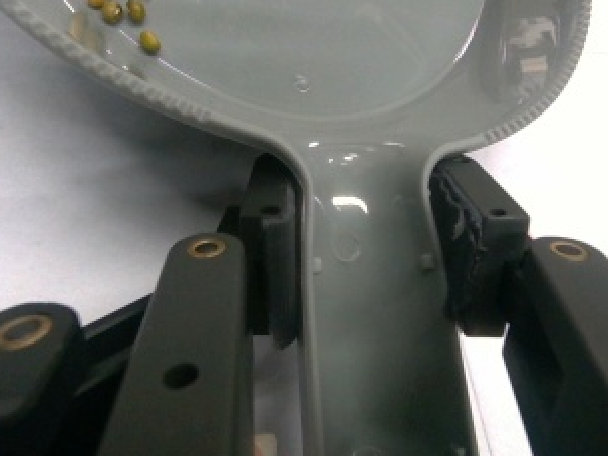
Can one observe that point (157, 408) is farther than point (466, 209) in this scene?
No

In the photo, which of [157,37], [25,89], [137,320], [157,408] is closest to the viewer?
[157,408]

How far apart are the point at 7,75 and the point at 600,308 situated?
0.472 ft

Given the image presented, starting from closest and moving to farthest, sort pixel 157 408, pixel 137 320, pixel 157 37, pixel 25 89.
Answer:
1. pixel 157 408
2. pixel 137 320
3. pixel 157 37
4. pixel 25 89

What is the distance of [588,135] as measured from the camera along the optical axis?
16.3cm

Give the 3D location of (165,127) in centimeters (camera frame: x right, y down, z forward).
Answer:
(-4.0, -2.9, 12.8)

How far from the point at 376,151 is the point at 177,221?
0.197 feet

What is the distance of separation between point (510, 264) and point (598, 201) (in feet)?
0.364

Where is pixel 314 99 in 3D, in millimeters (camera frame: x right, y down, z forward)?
(3, -31, 106)

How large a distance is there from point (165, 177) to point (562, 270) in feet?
0.328

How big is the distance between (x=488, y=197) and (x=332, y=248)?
0.030 m

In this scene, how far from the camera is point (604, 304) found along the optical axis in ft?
0.193

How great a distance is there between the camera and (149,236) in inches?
4.63

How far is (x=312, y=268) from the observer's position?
0.081 meters

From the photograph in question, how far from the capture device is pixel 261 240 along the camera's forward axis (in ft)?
0.239

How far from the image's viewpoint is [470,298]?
0.075 meters

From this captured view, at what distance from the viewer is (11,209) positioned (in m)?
0.108

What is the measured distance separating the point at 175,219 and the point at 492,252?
8.3 cm

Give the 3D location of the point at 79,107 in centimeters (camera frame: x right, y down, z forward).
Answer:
(-6.1, -3.3, 12.2)

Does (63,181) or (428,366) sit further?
(63,181)

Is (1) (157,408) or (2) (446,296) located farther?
(2) (446,296)

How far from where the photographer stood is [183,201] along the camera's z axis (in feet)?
0.402

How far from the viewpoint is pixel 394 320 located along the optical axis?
0.079 metres
